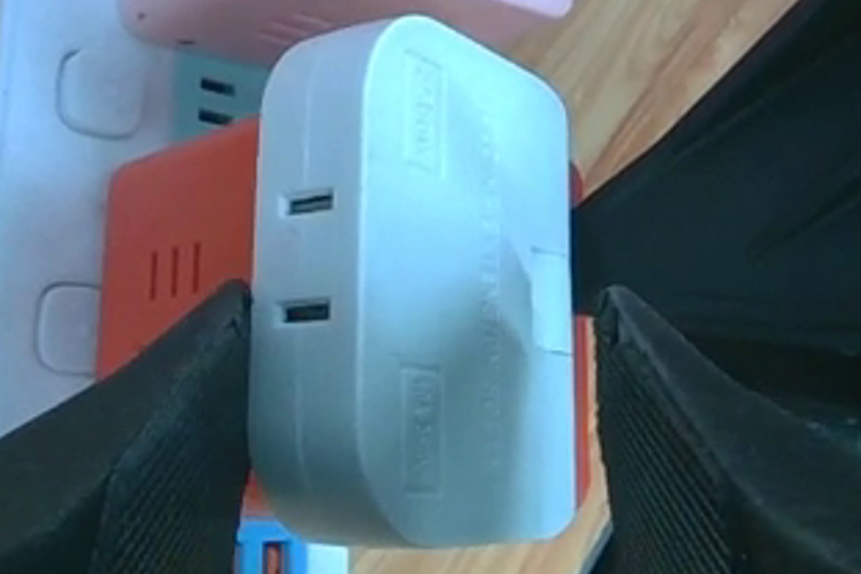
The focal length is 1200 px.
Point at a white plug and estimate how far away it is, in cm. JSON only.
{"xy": [415, 285], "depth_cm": 14.2}
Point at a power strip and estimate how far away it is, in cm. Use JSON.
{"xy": [64, 106], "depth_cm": 19.8}
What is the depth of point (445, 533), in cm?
14.0
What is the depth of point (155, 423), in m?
0.096
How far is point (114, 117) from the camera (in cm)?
20.4
